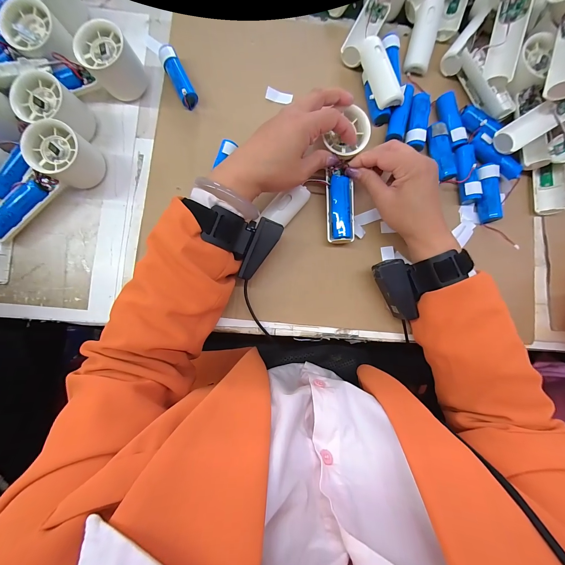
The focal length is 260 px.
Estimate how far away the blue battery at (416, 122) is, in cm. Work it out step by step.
Opposite edges: (425, 91), (414, 149)
Physical size ~ 7.6 cm
Size in the image = sqrt((425 - 414)**2 + (149 - 91)**2) = 59 px
Distance from the camera = focal length * physical size / size in the image = 260 * 7.6 / 59 = 33.5 cm
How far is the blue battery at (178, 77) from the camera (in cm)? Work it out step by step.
Opposite edges: (161, 45), (194, 108)
Physical size ~ 9.2 cm
Size in the image = sqrt((194 - 161)**2 + (108 - 45)**2) = 71 px
Distance from the camera = focal length * physical size / size in the image = 260 * 9.2 / 71 = 33.7 cm
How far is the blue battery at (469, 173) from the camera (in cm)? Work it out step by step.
Opposite edges: (464, 143), (471, 203)
Physical size ~ 7.8 cm
Size in the image = sqrt((471 - 464)**2 + (203 - 143)**2) = 60 px
Distance from the camera = focal length * physical size / size in the image = 260 * 7.8 / 60 = 33.8 cm
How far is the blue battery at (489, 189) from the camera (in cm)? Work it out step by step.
Opposite edges: (486, 164), (490, 222)
Physical size ~ 7.6 cm
Size in the image = sqrt((490 - 486)**2 + (222 - 164)**2) = 58 px
Distance from the camera = focal length * physical size / size in the image = 260 * 7.6 / 58 = 34.1 cm
